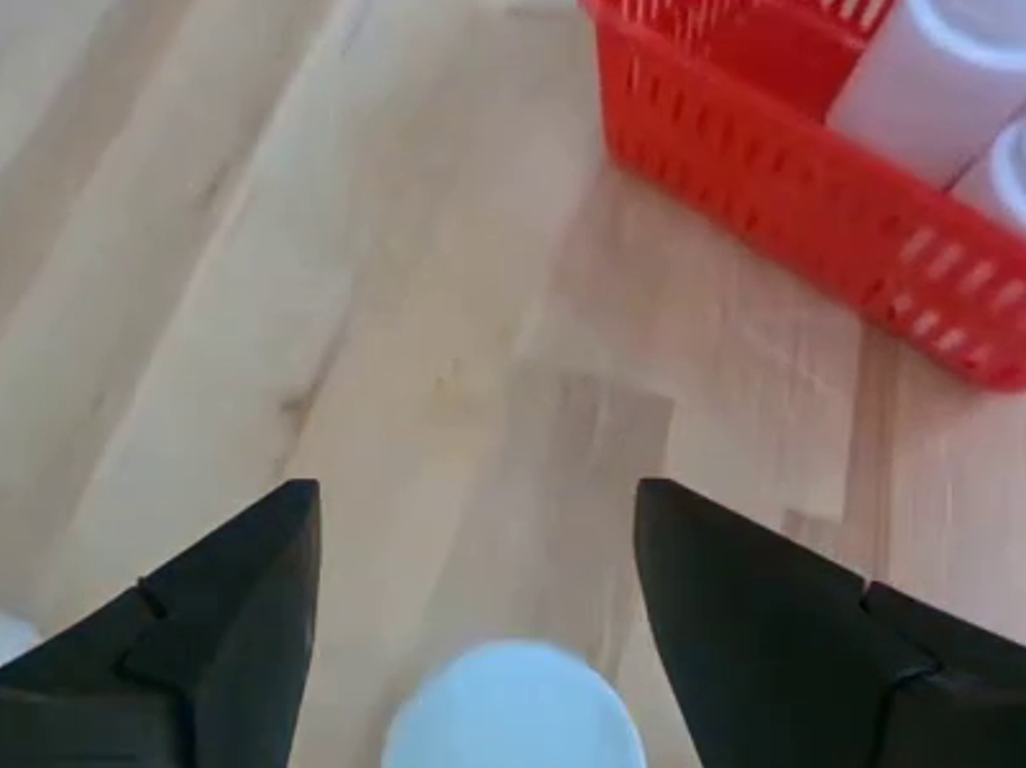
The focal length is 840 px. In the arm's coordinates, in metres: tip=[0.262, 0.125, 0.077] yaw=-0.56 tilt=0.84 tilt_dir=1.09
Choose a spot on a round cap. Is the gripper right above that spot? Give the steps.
Round cap: pixel (515, 748)
Where the gripper would land: (497, 645)
Gap right in the picture ≈ 0.002 m
Gap up in the picture ≈ -0.024 m
Picture right, in the arm's axes = (cos(yaw), sin(yaw)) = (cos(-0.56), sin(-0.56)) = (0.847, -0.531)
Picture up, in the arm's axes = (-sin(yaw), cos(yaw)) = (0.531, 0.847)
Move = gap right × picture right + gap up × picture up = 0.002 × (0.847, -0.531) + (-0.024) × (0.531, 0.847) = (-0.011, -0.021) m
Goal = tip + move = (0.262, 0.125) + (-0.011, -0.021) = (0.251, 0.104) m
Distance to move = √((-0.011)² + (-0.021)²) = 0.024 m
Lined up (within 0.02 m)? 0.024 ≥ 0.02, so no
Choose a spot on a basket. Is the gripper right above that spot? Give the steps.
Basket: pixel (738, 11)
Where the gripper would land: (497, 645)
Gap right in the picture ≈ 0.084 m
Gap up in the picture ≈ 0.192 m
Picture right, in the arm's axes = (cos(yaw), sin(yaw)) = (cos(-0.56), sin(-0.56)) = (0.847, -0.531)
Picture up, in the arm's axes = (-sin(yaw), cos(yaw)) = (0.531, 0.847)
Move = gap right × picture right + gap up × picture up = 0.084 × (0.847, -0.531) + 0.192 × (0.531, 0.847) = (0.173, 0.118) m
Goal = tip + move = (0.262, 0.125) + (0.173, 0.118) = (0.435, 0.243) m
Distance to move = √(0.173² + 0.118²) = 0.209 m
Lined up (within 0.02 m)? 0.209 ≥ 0.02, so no
